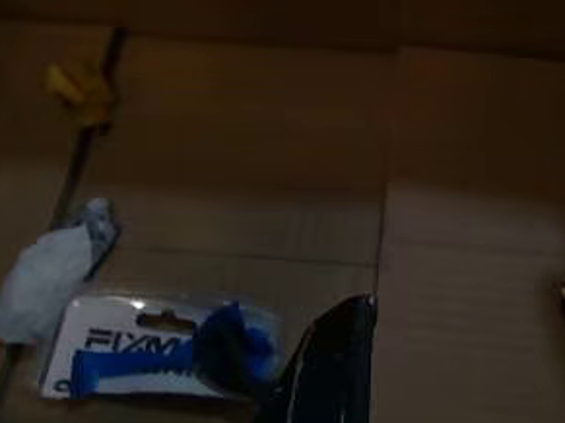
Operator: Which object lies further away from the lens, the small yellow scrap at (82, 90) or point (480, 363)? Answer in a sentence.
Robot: The small yellow scrap at (82, 90) sits farther back.
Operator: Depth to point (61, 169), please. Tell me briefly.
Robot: Approximately 41.7 cm.
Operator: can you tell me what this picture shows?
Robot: a dim, blurry view of a brown cardboard-like surface with a packaged item with blue parts, a crumpled white scrap, a small yellow scrap and a dark gripper tip at the bottom.
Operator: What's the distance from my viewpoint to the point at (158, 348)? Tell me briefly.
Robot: 35.9 cm or so.
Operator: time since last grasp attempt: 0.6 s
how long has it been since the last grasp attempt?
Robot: 0.6 s
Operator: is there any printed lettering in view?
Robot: yes, there is
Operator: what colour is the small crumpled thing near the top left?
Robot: yellow
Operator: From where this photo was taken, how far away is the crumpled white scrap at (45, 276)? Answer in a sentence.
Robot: The camera is 38.0 cm from the crumpled white scrap at (45, 276).
